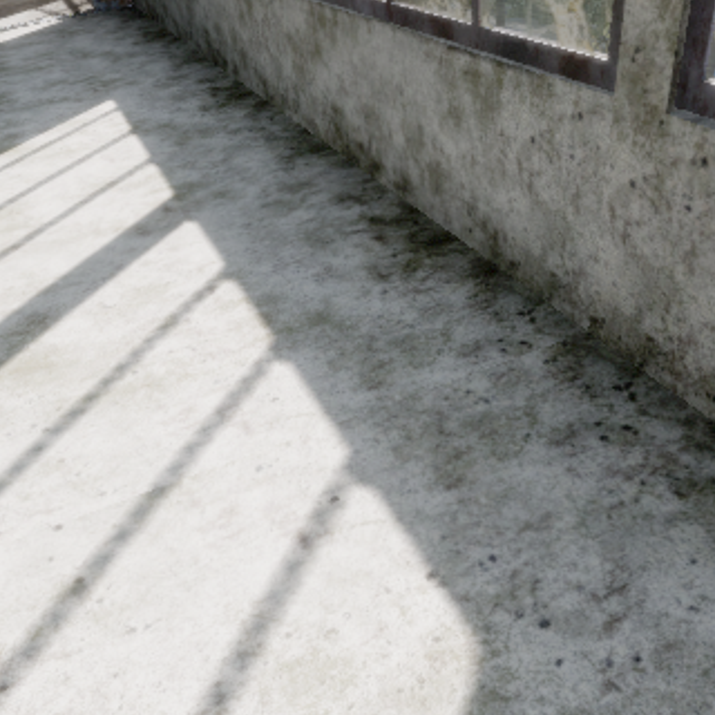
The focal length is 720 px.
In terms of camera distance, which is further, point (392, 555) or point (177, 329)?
point (177, 329)

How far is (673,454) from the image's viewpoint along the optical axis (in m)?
2.02

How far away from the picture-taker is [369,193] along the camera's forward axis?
375 centimetres

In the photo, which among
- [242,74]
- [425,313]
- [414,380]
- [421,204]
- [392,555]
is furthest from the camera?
[242,74]

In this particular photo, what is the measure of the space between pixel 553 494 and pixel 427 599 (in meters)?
0.48

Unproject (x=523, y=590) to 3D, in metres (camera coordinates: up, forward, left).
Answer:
(-0.56, 1.70, -0.40)

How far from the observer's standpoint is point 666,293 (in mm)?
2130

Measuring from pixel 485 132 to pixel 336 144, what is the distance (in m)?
1.70

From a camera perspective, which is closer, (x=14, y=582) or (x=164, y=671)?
(x=164, y=671)

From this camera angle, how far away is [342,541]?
1.88m

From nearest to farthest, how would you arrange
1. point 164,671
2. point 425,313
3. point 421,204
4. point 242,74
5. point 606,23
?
point 164,671
point 425,313
point 421,204
point 242,74
point 606,23

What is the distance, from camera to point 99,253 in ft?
11.5

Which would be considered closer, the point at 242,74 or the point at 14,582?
the point at 14,582

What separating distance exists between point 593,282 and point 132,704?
6.12ft

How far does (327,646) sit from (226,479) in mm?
655

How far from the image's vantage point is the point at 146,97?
584cm

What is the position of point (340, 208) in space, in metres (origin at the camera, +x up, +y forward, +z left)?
(0.74, 3.63, 0.09)

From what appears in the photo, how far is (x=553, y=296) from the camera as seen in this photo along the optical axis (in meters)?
2.68

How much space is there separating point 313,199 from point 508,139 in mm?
1362

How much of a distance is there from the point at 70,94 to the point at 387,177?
151 inches

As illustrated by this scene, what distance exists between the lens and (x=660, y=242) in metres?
2.09

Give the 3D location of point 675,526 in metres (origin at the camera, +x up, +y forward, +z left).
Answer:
(-0.43, 1.82, -0.80)

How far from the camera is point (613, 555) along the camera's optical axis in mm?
1763
